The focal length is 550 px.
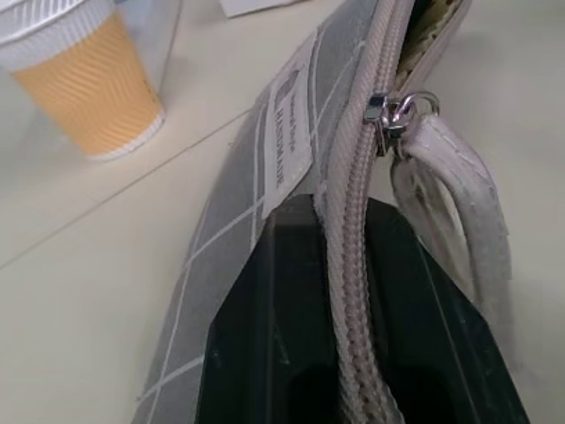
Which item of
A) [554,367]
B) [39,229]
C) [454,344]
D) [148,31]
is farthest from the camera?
[148,31]

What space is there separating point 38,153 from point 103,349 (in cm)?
20.6

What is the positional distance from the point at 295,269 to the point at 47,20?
24.0 cm

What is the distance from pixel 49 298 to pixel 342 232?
193 millimetres

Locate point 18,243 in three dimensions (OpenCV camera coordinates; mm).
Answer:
(-133, 16, 278)

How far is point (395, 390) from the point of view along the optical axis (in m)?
0.062

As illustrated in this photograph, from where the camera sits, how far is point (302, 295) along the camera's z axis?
0.067 metres

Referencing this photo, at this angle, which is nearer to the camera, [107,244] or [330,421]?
[330,421]

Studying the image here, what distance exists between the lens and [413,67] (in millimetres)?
135

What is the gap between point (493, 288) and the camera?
10.2 cm

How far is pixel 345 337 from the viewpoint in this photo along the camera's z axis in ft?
0.211

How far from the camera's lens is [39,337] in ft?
0.706

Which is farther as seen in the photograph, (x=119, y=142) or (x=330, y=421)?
(x=119, y=142)

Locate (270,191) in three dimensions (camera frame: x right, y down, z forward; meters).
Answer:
(-0.003, -0.005, 0.127)

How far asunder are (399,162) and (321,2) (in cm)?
30.7

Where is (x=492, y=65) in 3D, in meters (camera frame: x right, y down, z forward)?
(0.091, -0.064, 0.236)

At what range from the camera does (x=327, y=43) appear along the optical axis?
13.1 cm

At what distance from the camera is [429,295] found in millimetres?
66

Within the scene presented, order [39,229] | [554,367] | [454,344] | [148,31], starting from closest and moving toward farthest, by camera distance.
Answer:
[454,344] < [554,367] < [39,229] < [148,31]

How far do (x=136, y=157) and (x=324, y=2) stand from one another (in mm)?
168

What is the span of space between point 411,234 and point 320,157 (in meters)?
0.032

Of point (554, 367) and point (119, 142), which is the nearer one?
point (554, 367)

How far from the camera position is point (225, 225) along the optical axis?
14.9 cm
